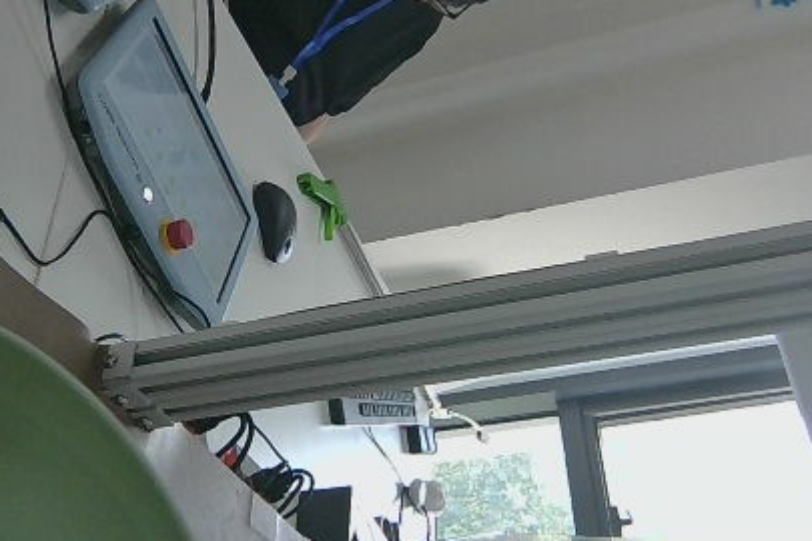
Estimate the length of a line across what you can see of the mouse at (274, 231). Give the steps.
Physical span ≈ 9.9 cm
Opposite edges: (274, 185), (274, 261)
Apparent span = 261 - 185 = 76 px
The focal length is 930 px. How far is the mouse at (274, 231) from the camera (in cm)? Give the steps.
Depth = focal length × physical span / apparent span = 930 × 9.9 / 76 = 121.1 cm
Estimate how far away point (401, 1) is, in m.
1.564
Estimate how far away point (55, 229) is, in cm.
77.0
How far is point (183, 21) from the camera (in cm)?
109.9
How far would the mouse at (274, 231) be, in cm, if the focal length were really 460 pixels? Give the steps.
Depth = focal length × physical span / apparent span = 460 × 9.9 / 76 = 59.9 cm
